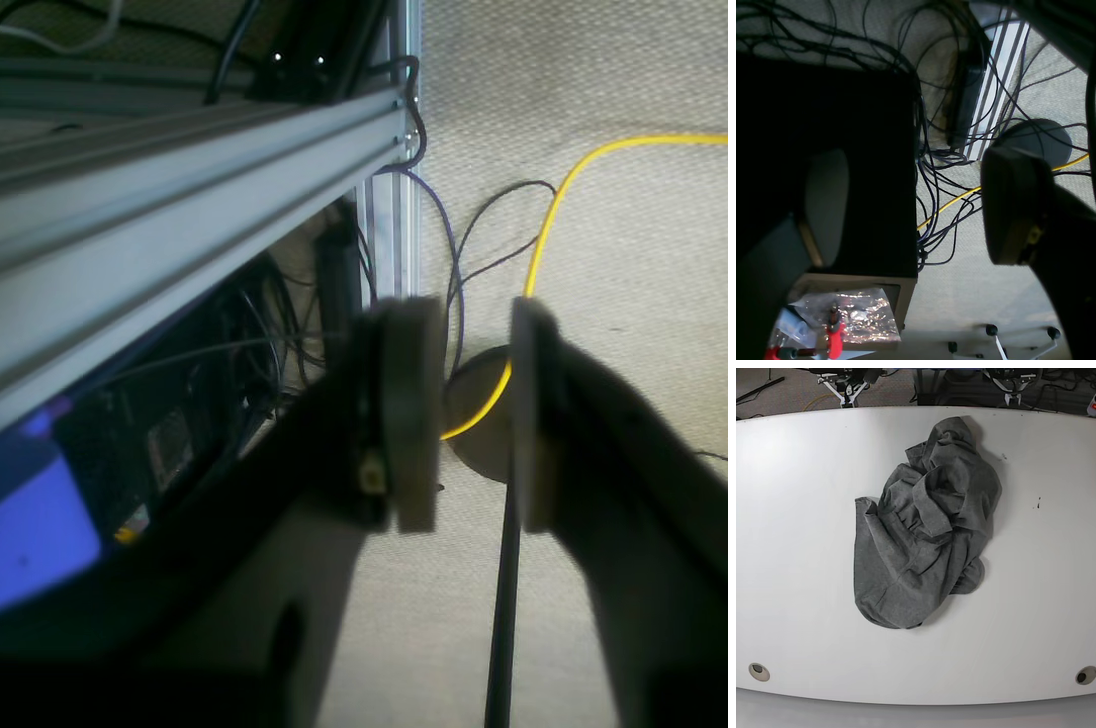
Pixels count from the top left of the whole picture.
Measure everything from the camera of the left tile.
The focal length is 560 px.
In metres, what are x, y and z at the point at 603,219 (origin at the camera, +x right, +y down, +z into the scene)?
(0.273, -0.167, 0.596)

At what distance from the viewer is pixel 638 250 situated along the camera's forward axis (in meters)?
0.599

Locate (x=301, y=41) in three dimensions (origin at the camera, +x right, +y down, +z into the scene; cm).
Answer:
(-4.1, -22.3, 39.8)

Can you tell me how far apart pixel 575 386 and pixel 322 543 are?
0.045 metres

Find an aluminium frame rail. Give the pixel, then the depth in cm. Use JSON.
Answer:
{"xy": [76, 214], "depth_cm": 21.3}

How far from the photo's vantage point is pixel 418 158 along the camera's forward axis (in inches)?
23.64

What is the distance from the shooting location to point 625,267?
61.3 cm

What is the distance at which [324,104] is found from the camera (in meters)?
0.395

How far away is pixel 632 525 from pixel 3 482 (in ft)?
0.566

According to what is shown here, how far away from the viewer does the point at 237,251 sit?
303mm

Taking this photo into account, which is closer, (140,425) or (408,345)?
(408,345)

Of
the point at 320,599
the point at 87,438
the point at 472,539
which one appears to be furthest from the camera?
the point at 472,539

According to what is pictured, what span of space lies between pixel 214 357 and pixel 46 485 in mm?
528

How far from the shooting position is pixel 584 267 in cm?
62.9

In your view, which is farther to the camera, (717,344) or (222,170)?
(717,344)

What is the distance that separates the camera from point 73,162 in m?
0.224

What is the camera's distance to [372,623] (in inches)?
42.46

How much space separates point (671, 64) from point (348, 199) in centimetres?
37.0
